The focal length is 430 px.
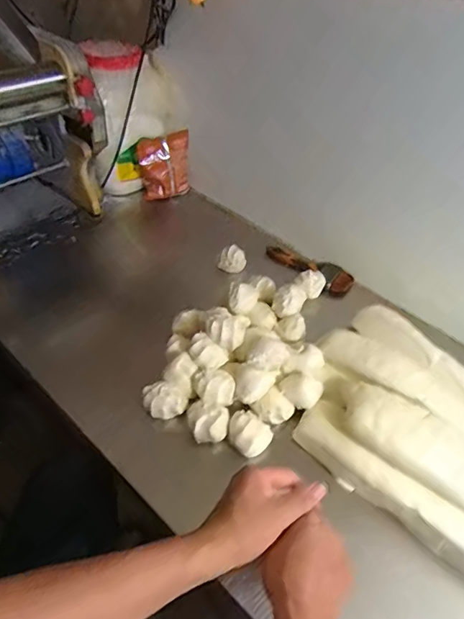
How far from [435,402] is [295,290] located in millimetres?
291

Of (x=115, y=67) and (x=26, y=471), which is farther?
(x=26, y=471)

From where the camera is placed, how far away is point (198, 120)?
1037 millimetres

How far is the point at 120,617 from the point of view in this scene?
37.7 cm

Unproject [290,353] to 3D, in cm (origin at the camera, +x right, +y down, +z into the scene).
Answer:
(9.4, 7.1, 69.4)

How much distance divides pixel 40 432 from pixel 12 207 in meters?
0.556

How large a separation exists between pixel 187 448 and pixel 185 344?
16.4 centimetres

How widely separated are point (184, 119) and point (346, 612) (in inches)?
40.63

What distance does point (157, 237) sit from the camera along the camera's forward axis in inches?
46.41

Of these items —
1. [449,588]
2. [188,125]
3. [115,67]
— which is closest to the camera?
[449,588]

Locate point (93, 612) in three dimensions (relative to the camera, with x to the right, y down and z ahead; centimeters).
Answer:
(-11.6, 25.5, 36.8)

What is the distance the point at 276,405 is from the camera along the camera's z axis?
661 mm

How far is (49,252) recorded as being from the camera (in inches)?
38.22

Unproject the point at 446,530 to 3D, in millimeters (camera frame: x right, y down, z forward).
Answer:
(271, 279, 544)

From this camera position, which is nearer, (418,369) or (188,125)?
(418,369)

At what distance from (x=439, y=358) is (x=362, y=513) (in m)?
0.282

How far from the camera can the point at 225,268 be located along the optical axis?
913 millimetres

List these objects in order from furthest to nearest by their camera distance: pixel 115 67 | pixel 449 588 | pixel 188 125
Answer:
pixel 188 125 → pixel 115 67 → pixel 449 588

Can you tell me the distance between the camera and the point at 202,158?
3.529 ft

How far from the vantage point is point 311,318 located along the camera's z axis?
0.894 metres

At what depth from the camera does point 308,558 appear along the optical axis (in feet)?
1.339

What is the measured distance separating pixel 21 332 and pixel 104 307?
0.718 ft
